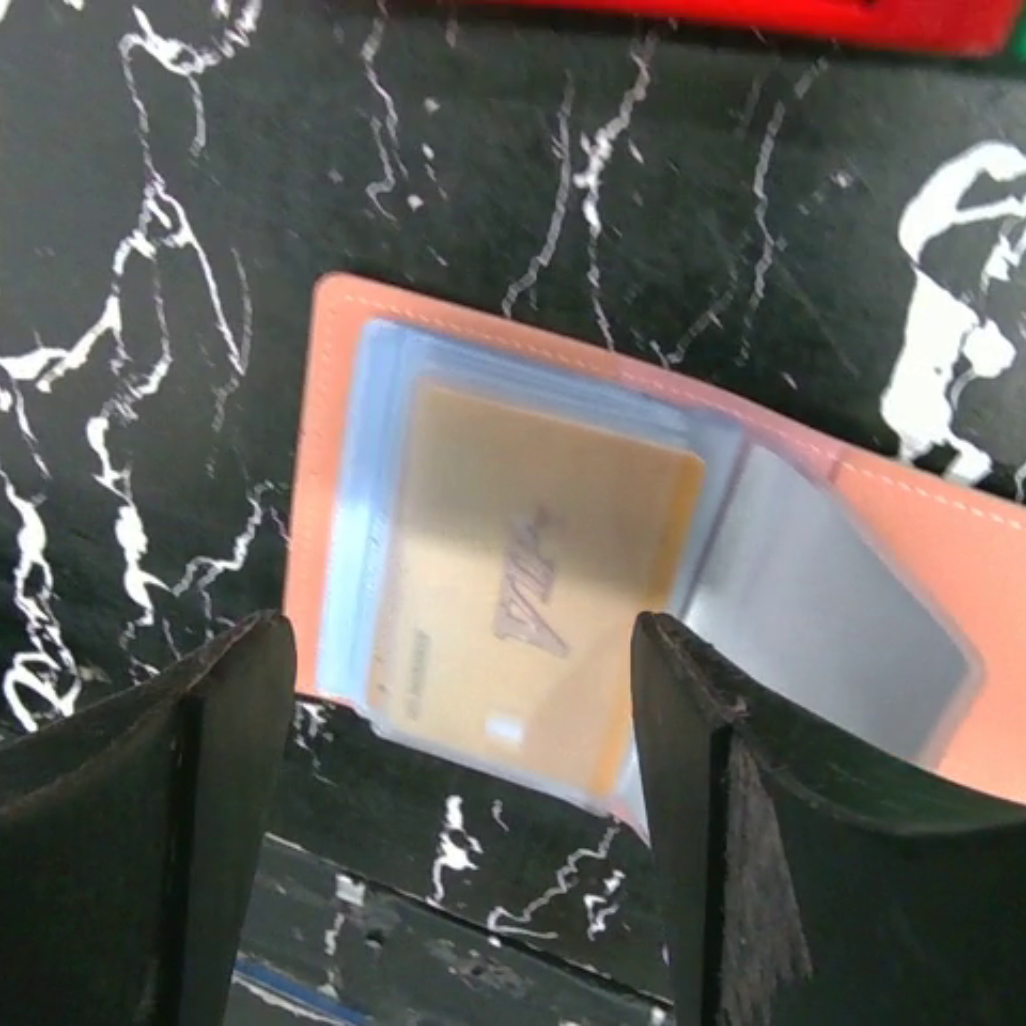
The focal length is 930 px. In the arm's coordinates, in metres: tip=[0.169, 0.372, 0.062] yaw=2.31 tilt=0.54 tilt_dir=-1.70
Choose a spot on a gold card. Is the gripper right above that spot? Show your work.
Gold card: at (543, 503)
Where the gripper would land: (528, 535)
Offset right in the image ~ 0.002 m
Offset up in the image ~ 0.007 m
Image right, in the arm's axes = (cos(yaw), sin(yaw)) = (cos(2.31), sin(2.31)) = (-0.674, 0.739)
Image up, in the arm's axes = (-sin(yaw), cos(yaw)) = (-0.739, -0.674)
Move = offset right * image right + offset up * image up = 0.002 * (-0.674, 0.739) + 0.007 * (-0.739, -0.674) = (-0.007, -0.003) m
Target = tip + move = (0.169, 0.372) + (-0.007, -0.003) = (0.162, 0.369) m
Length of the move = sqrt((-0.007)**2 + (-0.003)**2) = 0.008 m
Lined up (within 0.02 m)? 0.008 < 0.02, so yes
